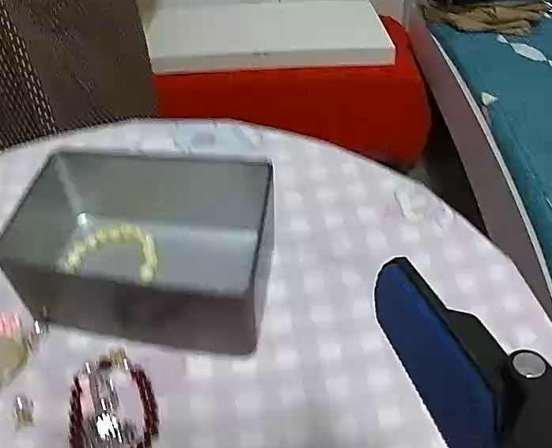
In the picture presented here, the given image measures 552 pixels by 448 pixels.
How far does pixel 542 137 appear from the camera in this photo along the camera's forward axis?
31.96 inches

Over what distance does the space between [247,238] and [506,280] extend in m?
0.177

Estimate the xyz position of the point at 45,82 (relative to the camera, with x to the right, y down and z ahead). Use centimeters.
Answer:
(-33.9, -20.4, 64.2)

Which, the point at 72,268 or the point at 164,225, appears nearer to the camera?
the point at 72,268

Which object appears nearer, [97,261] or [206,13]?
[97,261]

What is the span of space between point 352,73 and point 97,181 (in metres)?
0.920

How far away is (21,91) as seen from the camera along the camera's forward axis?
2.041 ft

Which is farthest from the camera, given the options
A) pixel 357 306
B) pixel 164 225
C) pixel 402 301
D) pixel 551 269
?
pixel 551 269

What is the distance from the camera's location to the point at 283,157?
0.381m

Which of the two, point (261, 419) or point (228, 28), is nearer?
point (261, 419)

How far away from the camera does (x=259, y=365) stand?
0.268 meters

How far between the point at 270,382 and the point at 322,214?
0.129m

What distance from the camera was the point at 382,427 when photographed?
241mm

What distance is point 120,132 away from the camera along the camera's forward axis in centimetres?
40.6

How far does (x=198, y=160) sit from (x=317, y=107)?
92.9cm

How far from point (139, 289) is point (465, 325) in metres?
0.172

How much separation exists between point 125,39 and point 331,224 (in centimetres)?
78.9

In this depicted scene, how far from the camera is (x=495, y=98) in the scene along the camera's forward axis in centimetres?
89.7

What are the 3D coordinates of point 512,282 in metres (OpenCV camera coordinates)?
(0.157, 0.045, 0.296)

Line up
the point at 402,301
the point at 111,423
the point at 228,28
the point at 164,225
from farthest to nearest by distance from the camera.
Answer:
1. the point at 228,28
2. the point at 164,225
3. the point at 111,423
4. the point at 402,301

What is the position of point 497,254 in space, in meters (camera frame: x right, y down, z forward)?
(0.152, 0.026, 0.312)

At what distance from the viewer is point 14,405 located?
241 mm

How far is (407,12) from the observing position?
1.305 meters
